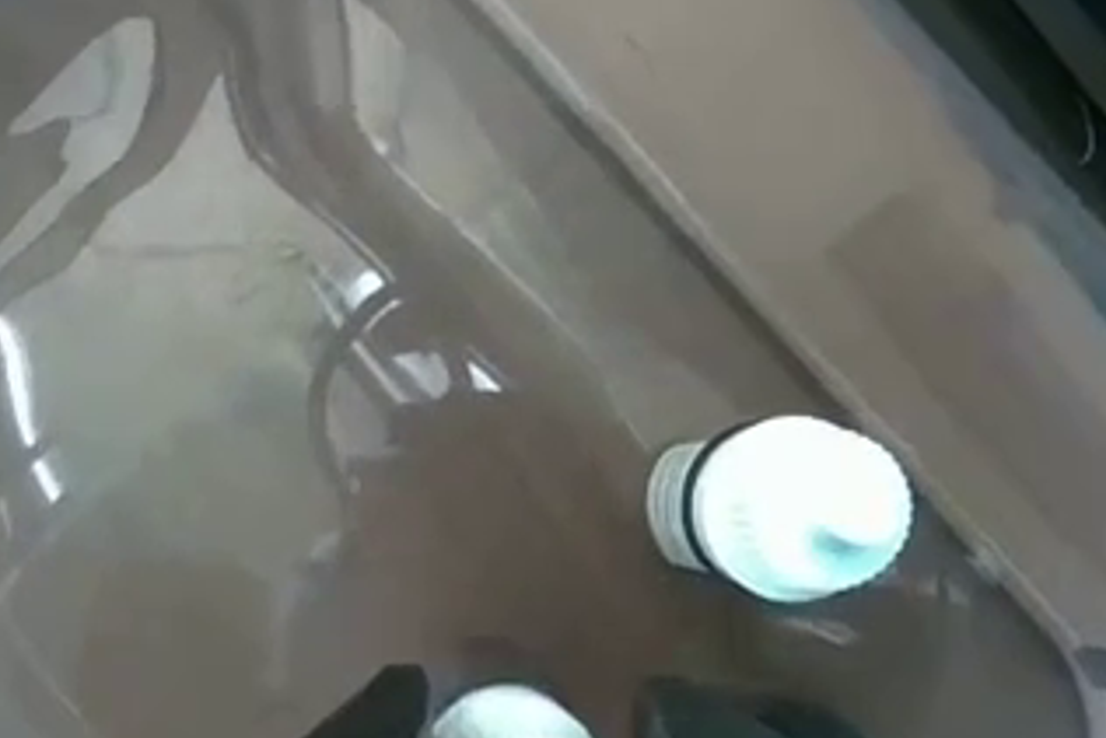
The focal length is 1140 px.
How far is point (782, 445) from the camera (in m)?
0.105
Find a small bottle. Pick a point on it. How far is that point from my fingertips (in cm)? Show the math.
Where the fingertips would meet: pixel (535, 718), depth ≈ 11.0 cm
Small bottle: pixel (782, 508), depth ≈ 10.3 cm
Ahead = object depth - fingertip depth = 10.3 - 11.0 = -0.7 cm
Right of the fingertips ≈ 2.2 cm
Down from the fingertips ≈ -2.0 cm
Distance = √(ahead² + right² + down²) = √((-0.7)² + 2.2² + (-2.0)²) = 3.1 cm
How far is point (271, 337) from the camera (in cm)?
14.7
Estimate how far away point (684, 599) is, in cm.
14.5
